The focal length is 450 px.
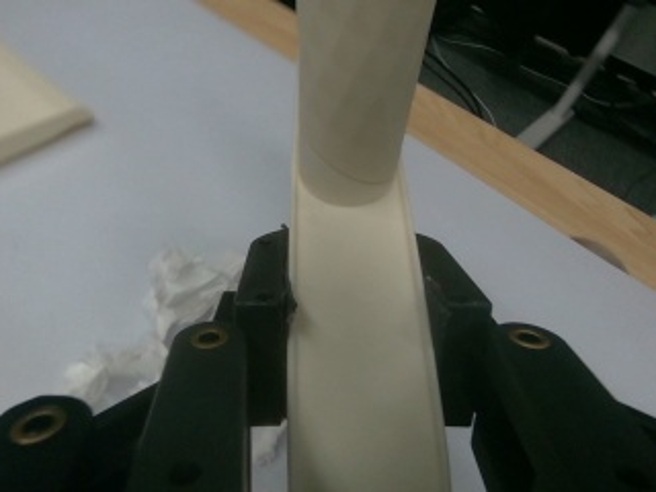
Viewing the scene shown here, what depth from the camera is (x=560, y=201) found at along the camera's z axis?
34.2 cm

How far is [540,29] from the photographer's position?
56.89 inches

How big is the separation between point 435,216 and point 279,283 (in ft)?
0.70

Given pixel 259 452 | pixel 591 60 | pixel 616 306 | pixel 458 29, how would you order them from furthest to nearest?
pixel 458 29 > pixel 591 60 > pixel 616 306 > pixel 259 452

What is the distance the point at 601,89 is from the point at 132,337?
1936 mm

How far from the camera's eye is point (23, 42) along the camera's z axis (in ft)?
1.04

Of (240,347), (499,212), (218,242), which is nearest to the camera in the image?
(240,347)

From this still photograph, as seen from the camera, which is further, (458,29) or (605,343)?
(458,29)

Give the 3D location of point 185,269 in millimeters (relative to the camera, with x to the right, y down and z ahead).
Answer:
(-73, 12, 224)

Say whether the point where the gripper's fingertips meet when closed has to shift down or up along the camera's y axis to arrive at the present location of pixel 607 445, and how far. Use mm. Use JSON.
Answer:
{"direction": "down", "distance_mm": 16}

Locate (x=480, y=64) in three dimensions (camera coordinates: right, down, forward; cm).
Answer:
(57.9, -69.3, 173.4)

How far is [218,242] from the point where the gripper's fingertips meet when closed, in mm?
139

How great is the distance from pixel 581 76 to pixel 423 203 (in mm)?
1434

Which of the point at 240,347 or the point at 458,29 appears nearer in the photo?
the point at 240,347

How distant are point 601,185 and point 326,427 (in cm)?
157.2

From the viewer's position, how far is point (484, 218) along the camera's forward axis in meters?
0.29

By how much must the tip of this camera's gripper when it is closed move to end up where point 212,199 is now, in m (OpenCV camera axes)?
(-0.069, -0.033, 0.143)

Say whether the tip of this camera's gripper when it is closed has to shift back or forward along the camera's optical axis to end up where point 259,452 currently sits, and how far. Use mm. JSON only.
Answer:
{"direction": "forward", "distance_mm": 66}

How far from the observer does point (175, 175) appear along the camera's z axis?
10.32 inches

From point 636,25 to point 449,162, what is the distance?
1359 millimetres

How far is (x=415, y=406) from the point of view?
0.242ft

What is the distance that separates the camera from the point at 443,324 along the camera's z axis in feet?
0.26

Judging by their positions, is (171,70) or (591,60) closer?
(171,70)

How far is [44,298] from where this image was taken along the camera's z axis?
0.655 ft

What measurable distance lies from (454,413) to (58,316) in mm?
185

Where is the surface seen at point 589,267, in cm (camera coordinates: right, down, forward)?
(15.6, 1.3, 27.7)

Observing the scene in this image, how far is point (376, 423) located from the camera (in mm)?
72
